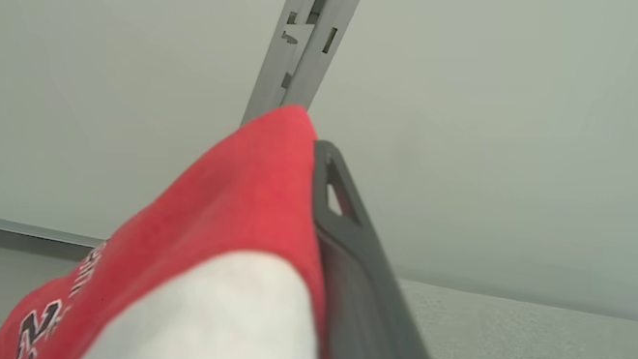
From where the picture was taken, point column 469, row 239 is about 33.0 inches away.
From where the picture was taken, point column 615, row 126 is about 28.6 inches away.
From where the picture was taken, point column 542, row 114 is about 27.4 inches away.
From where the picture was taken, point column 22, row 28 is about 20.3 inches away.
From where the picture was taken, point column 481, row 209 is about 31.4 inches away.
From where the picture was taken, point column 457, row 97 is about 26.0 inches away.
